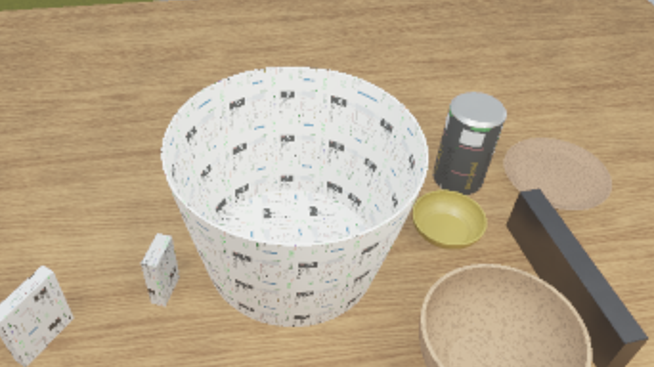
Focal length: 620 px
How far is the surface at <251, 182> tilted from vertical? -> about 11 deg
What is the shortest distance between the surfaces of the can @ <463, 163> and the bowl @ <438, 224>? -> about 2 cm
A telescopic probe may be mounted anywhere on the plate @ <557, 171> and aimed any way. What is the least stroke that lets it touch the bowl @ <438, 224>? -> about 7 cm
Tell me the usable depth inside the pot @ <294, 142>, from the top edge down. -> about 17 cm
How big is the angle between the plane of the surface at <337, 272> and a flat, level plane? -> about 80 deg
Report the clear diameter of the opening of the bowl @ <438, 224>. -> about 8 cm
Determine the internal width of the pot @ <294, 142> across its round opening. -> about 25 cm
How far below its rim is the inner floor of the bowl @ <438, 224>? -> about 2 cm
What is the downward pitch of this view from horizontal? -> about 45 deg
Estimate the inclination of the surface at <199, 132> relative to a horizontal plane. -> about 81 deg
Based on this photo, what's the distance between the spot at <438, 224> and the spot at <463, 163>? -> about 8 cm
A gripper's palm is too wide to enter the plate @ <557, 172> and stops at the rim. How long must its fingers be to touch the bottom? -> about 1 cm
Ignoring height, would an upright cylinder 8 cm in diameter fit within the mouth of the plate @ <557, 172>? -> yes
